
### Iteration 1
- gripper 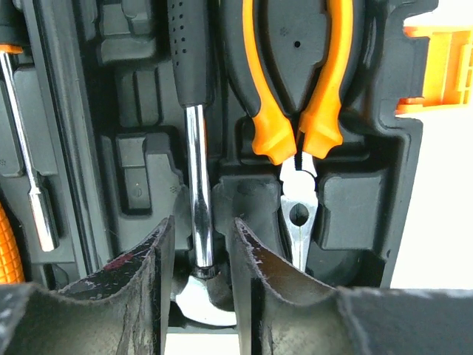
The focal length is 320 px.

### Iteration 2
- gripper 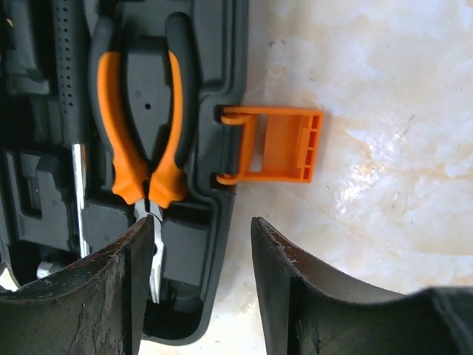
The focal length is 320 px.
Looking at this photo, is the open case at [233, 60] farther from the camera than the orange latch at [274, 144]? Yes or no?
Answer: no
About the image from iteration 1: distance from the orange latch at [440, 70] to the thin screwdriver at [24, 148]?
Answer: 203 mm
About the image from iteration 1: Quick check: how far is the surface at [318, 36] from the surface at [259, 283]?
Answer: I'd say 108 mm.
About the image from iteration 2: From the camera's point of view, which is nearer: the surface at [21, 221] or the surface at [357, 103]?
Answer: The surface at [357, 103] is the nearer one.
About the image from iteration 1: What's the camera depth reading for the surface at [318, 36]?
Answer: Depth: 138 mm.
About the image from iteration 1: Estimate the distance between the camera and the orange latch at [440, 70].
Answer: Estimated at 157 mm.
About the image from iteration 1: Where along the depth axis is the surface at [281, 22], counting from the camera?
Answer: 136 mm, roughly.
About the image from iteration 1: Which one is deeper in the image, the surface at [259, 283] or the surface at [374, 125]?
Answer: The surface at [374, 125] sits farther back.
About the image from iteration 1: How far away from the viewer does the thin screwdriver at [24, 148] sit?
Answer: 148 mm from the camera.
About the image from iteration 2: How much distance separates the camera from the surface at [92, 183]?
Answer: Maybe 181 mm.
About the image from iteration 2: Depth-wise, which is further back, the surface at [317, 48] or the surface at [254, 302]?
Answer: the surface at [254, 302]
